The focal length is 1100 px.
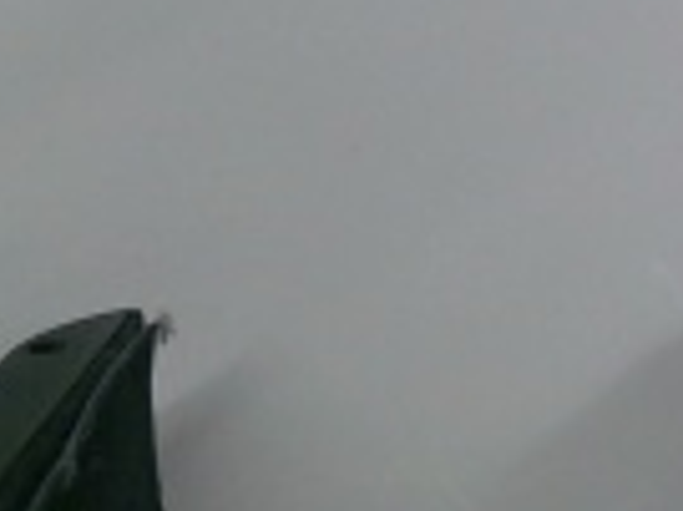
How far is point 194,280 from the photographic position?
0.14m

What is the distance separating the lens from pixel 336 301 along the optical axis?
133 millimetres

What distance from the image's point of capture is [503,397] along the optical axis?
11.9cm

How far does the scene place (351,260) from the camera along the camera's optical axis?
138 millimetres

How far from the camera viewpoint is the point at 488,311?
129mm

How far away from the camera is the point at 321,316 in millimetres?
132

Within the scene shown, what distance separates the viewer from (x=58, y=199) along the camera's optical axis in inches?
5.97

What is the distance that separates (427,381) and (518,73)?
0.188ft

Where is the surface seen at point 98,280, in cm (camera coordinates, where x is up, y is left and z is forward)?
(-0.3, 3.0, 14.0)

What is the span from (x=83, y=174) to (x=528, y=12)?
69 mm

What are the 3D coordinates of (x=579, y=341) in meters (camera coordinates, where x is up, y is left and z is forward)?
(-0.010, -0.027, 0.124)

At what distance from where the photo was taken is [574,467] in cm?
11.1

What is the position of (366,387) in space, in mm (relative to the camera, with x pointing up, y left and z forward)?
(-15, -3, 123)

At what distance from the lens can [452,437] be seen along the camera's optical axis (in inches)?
4.58
